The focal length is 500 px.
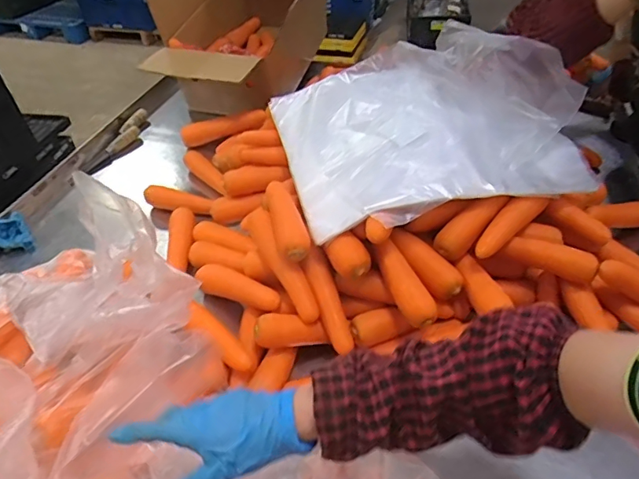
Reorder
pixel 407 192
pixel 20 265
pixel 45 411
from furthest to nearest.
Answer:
pixel 20 265, pixel 407 192, pixel 45 411

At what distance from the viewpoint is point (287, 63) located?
1.319 m

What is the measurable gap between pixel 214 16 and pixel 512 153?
1.000 metres

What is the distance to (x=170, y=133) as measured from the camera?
1181 mm

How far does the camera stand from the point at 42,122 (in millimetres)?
2062

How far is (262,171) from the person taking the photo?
85.0cm

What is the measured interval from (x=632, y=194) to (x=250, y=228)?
784 millimetres

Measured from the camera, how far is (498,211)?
691 mm

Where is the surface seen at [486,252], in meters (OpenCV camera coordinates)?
(0.219, 0.017, 0.647)

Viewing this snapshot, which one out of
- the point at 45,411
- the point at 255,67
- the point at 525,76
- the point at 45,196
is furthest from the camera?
the point at 255,67

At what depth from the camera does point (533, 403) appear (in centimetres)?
36.9

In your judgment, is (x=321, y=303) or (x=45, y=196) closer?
(x=321, y=303)

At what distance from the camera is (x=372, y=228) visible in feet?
2.044

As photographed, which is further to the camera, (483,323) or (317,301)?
(317,301)

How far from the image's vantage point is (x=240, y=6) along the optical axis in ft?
4.712

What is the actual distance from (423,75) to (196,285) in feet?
1.634

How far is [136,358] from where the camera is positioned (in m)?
0.564

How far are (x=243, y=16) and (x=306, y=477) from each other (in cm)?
132.6

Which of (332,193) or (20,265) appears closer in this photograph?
(332,193)

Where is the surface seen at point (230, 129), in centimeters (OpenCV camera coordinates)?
(-19.0, -23.8, 108.7)

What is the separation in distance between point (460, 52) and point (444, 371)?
549mm

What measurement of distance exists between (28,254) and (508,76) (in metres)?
0.829

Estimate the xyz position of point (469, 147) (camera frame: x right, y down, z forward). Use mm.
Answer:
(213, -131, 701)
